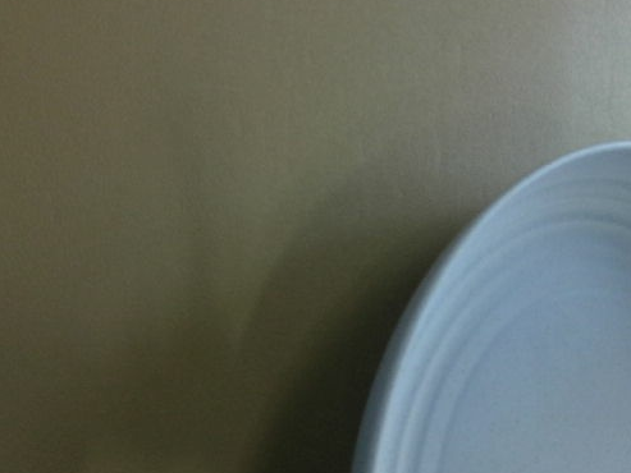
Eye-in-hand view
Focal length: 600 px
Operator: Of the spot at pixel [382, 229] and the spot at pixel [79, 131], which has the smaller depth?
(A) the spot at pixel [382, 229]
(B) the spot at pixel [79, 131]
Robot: B
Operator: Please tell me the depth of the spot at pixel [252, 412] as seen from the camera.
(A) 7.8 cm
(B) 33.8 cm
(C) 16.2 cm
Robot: C
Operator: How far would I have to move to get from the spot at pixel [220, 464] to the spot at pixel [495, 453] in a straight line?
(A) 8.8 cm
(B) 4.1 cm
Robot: A
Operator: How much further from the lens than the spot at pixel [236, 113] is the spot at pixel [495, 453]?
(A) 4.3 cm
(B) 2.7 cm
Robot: B
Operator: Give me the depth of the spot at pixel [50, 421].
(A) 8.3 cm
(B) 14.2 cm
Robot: B
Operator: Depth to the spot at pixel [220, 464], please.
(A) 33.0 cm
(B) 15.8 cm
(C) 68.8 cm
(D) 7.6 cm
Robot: B
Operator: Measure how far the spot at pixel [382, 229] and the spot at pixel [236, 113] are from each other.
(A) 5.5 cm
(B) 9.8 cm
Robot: A
